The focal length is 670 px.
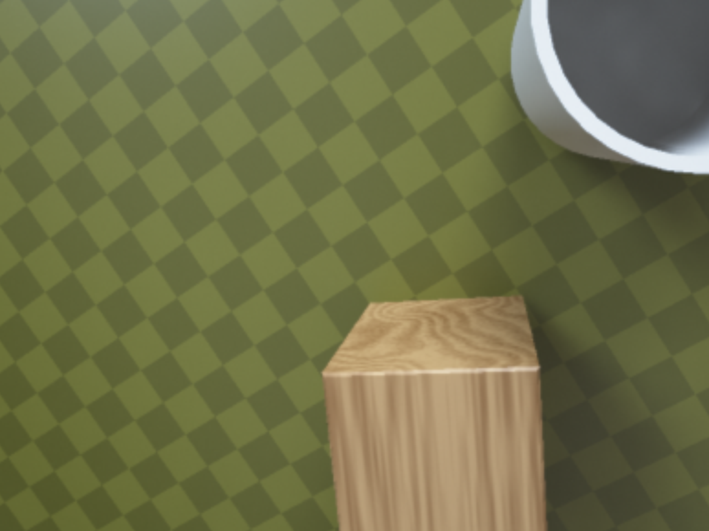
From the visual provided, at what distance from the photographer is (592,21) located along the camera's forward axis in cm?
22.2

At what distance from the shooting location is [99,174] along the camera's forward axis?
26.9 cm

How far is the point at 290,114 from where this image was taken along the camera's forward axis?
0.25 m

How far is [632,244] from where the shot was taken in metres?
0.24

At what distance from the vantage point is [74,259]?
0.912 ft

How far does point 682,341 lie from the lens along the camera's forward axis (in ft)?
0.78

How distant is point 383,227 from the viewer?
9.89 inches

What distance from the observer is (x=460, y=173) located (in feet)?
0.80

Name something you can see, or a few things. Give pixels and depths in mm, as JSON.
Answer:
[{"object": "block", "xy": [442, 467], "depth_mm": 178}]
